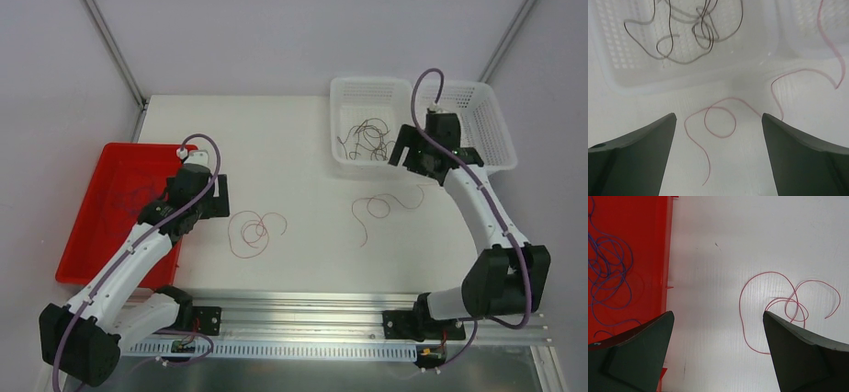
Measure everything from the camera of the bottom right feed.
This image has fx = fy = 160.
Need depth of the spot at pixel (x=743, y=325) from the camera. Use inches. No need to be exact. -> 11 in
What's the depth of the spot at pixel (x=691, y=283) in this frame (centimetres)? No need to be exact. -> 28 cm
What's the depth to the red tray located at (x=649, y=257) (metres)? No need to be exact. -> 0.27 m
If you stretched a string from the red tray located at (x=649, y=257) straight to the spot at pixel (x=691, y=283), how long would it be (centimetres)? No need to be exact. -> 9 cm
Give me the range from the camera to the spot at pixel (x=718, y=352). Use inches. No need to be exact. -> 11 in
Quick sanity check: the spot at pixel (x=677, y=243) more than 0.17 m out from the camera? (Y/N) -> Y
